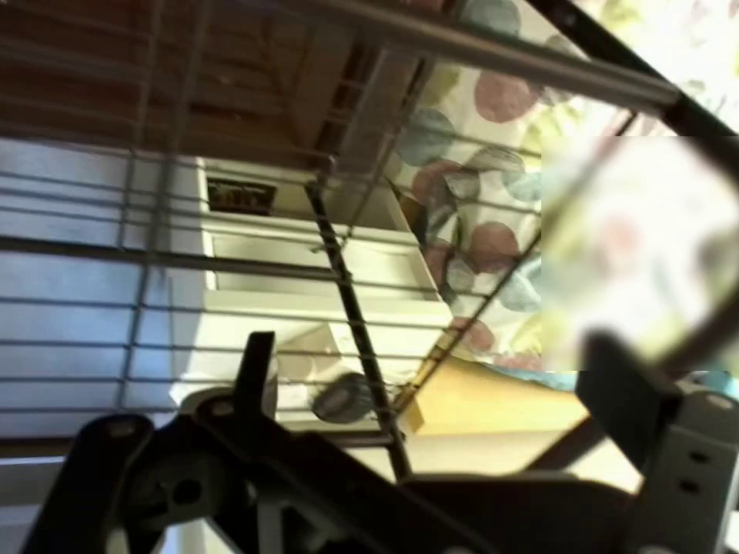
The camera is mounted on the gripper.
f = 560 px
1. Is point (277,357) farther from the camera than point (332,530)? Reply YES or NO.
YES
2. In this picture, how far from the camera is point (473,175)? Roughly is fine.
~118 centimetres
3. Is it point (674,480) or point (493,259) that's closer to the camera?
point (674,480)
